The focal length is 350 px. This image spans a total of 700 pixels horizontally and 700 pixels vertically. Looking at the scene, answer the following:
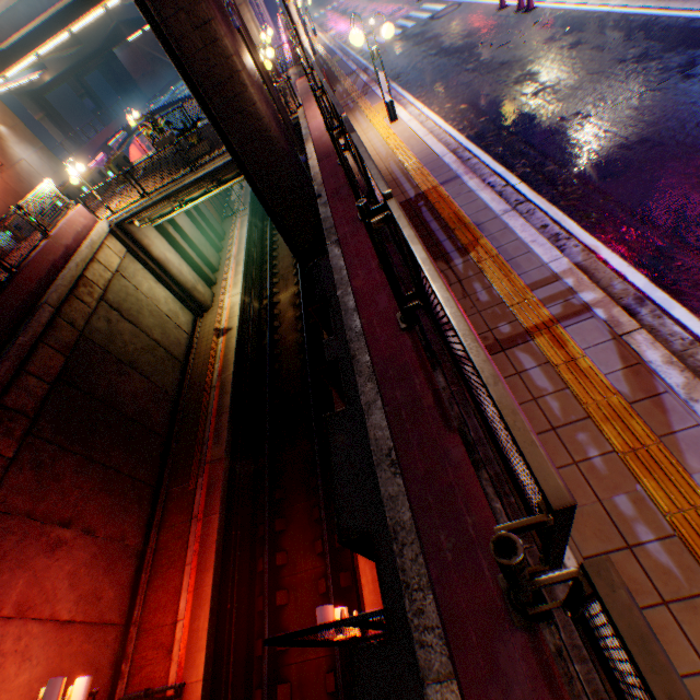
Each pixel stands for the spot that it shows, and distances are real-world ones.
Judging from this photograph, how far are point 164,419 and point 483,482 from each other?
1431 cm

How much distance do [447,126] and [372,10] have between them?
2492 cm

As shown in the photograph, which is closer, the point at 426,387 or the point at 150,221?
the point at 426,387

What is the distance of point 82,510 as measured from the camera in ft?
33.2

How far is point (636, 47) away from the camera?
7426 mm

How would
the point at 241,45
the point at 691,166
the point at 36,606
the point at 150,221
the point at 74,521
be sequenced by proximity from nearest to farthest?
the point at 691,166
the point at 36,606
the point at 74,521
the point at 241,45
the point at 150,221

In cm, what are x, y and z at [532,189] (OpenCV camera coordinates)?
(307, -270, 590)

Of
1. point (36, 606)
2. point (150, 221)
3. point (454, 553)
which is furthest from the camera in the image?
point (150, 221)

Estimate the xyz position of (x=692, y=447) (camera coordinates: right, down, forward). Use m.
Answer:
(2.76, 0.79, 2.81)

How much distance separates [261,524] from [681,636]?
37.8 ft

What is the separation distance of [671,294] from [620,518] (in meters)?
2.67

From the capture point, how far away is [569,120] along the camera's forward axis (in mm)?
6727

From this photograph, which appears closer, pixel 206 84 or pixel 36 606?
pixel 36 606

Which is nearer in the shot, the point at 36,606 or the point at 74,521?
the point at 36,606

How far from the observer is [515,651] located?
1.78m

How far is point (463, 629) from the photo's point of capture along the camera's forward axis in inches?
75.2

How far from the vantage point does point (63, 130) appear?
4703 centimetres

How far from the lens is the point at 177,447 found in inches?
551

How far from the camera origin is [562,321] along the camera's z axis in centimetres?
395

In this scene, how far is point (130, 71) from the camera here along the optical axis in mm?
50594

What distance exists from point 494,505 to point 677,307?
2.97m

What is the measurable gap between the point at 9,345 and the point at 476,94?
48.3 feet

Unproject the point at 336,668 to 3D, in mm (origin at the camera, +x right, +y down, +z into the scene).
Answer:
(-342, 7971, 8750)
